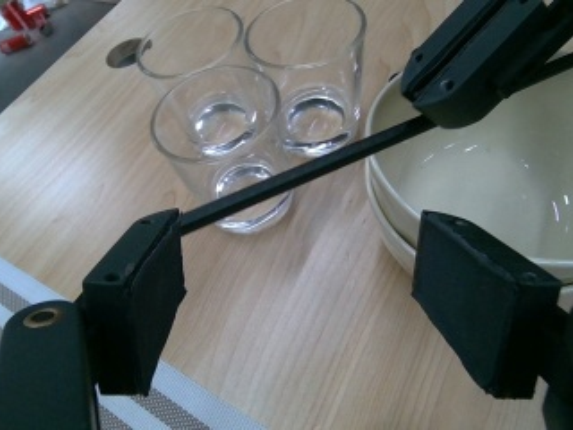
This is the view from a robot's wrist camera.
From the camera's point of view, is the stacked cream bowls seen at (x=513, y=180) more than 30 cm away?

no

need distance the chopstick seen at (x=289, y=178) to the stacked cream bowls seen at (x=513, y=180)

15.1 cm

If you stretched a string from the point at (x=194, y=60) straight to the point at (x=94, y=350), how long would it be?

26.0 cm

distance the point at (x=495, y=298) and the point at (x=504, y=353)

1.0 cm

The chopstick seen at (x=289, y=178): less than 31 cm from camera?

yes

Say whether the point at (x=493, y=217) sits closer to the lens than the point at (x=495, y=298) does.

no

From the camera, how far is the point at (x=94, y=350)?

7.0 cm

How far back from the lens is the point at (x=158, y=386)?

21.8 cm

